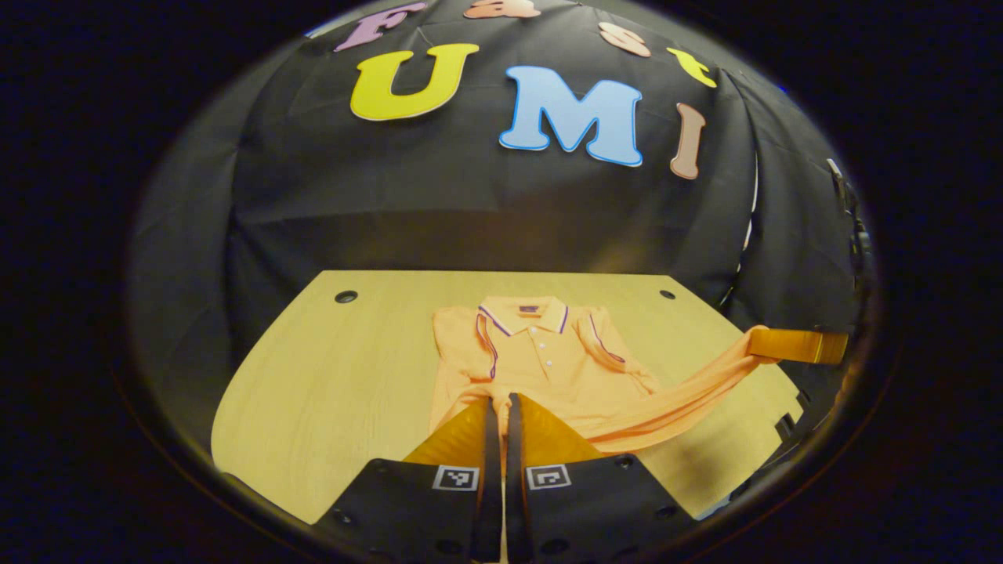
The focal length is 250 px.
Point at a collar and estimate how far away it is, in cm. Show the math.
Location: (517, 314)
Opposite edges: (487, 316), (567, 316)
Span in pixels = 567 - 487 = 80 px
Actual span ~ 15.6 cm
Depth = focal length * actual span / span in pixels = 250 * 15.6 / 80 = 48.8 cm
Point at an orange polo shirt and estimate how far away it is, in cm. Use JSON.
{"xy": [534, 347], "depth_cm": 39.9}
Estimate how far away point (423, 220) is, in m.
0.570
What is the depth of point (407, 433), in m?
0.236
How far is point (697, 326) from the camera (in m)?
0.473
